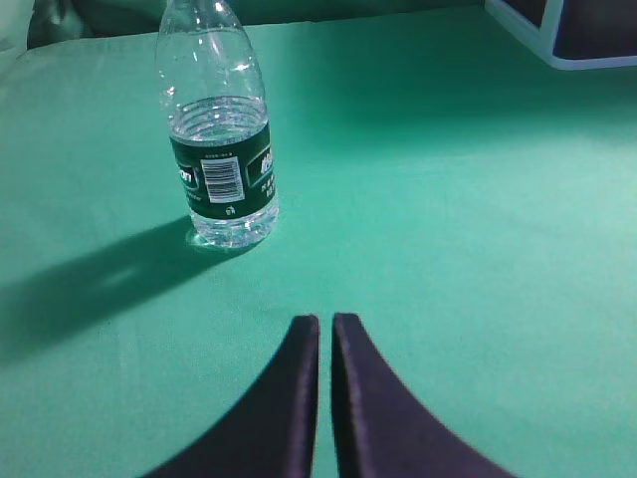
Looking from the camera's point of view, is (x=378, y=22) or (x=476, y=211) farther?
(x=378, y=22)

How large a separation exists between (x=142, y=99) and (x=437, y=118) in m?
0.31

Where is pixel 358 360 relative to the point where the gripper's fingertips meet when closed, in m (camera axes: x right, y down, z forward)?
(0.005, -0.006, -0.028)

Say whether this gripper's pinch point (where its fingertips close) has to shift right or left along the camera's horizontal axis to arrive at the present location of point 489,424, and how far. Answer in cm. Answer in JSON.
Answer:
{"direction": "right", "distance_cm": 7.8}

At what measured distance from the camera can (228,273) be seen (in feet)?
1.04

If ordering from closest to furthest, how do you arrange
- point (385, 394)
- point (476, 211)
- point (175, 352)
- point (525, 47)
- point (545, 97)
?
point (385, 394) < point (175, 352) < point (476, 211) < point (545, 97) < point (525, 47)

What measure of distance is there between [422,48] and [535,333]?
42.7cm

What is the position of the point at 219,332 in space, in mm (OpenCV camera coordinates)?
(-56, 62, 280)

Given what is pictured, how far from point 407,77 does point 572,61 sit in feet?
0.57

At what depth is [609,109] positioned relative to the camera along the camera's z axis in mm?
457

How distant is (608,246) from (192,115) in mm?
271

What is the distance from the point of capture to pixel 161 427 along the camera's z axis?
0.782 ft

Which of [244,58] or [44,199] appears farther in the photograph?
[44,199]

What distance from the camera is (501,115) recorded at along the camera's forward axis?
18.18 inches

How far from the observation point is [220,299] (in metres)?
0.30

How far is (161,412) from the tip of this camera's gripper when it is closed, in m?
0.16

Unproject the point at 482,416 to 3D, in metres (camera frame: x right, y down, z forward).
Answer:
(0.078, 0.092, 0.234)

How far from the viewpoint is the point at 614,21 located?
50.5 centimetres

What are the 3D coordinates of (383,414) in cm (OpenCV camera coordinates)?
(1.0, 3.0, 7.6)

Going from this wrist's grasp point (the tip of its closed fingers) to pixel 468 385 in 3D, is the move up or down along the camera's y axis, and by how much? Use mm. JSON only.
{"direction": "down", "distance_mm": 50}

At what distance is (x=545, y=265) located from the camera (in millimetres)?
308

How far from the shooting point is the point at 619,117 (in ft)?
1.46

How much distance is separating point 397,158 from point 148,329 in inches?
9.37

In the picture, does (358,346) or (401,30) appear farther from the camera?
(401,30)

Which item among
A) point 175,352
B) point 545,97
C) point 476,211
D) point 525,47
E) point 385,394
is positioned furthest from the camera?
point 525,47

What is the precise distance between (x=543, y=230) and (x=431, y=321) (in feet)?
0.38

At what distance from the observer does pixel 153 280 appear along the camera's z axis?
0.31 m
